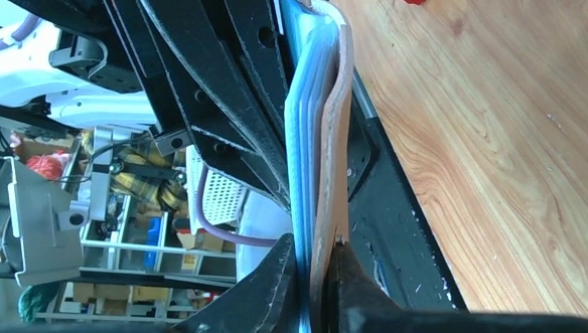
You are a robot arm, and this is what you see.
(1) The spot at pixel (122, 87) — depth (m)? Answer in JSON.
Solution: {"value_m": 0.342}
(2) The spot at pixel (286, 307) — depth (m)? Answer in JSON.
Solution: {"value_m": 0.096}
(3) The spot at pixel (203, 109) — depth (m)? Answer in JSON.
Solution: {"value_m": 0.211}
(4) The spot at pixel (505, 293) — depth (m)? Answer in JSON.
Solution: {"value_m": 0.231}
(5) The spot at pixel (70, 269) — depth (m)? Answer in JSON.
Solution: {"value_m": 0.889}
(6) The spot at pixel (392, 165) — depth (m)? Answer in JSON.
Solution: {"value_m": 0.381}
